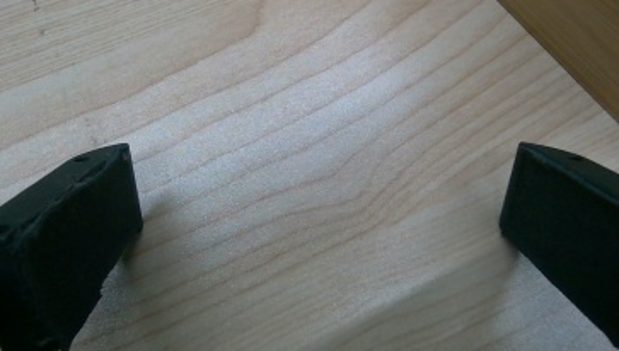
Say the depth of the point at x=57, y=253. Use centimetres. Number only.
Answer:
5.8
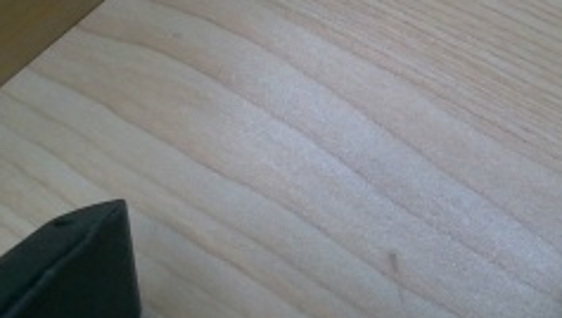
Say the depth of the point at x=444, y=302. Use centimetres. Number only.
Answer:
9.7
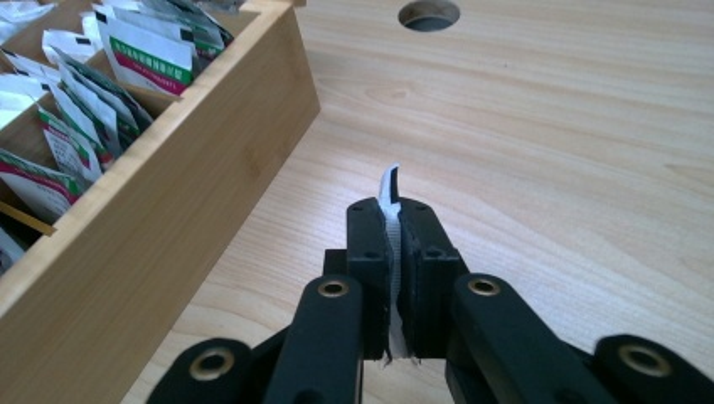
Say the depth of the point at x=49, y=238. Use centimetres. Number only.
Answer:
12.8
